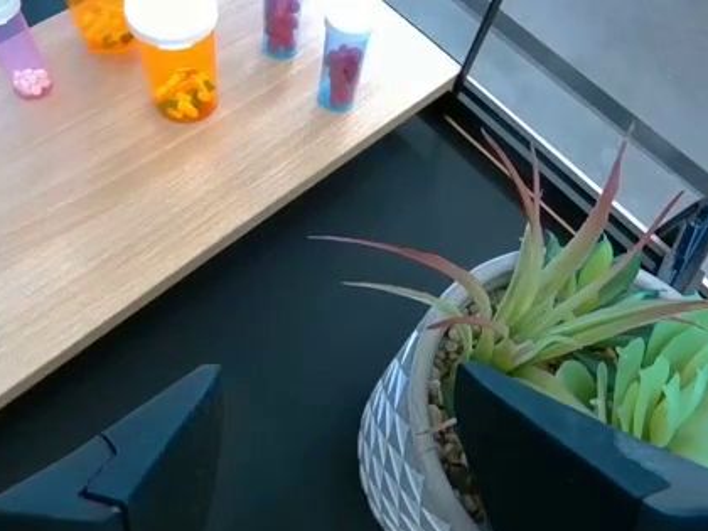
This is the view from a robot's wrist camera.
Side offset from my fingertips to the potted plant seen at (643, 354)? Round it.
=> 9 centimetres to the right to line up with the potted plant seen at (643, 354).
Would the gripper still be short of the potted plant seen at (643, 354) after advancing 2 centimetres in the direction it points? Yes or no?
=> Yes
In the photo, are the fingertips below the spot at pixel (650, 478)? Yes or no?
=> No.
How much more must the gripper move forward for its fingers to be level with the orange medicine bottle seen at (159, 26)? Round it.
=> 20 centimetres ahead.
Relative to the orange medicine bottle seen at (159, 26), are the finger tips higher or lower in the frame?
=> In the frame, the finger tips appear lower than the orange medicine bottle seen at (159, 26).
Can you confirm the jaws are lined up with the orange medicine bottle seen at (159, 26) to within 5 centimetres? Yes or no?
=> No
